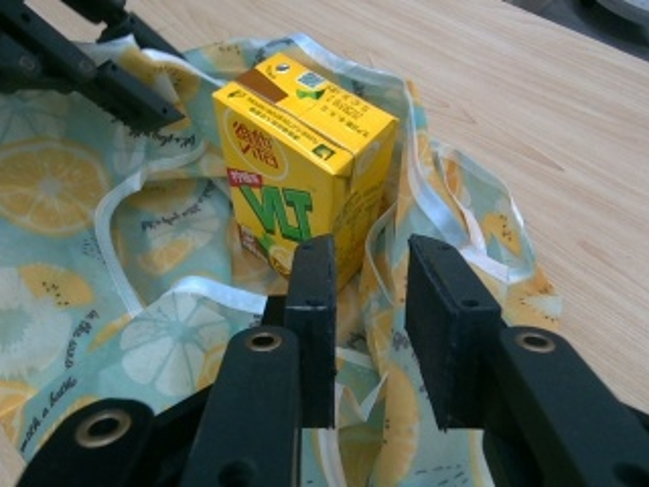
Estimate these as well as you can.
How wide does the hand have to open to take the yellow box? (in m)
About 0.070m.
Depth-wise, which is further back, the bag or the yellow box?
The bag sits farther back.
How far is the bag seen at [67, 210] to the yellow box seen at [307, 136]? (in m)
Estimated: 0.138m.
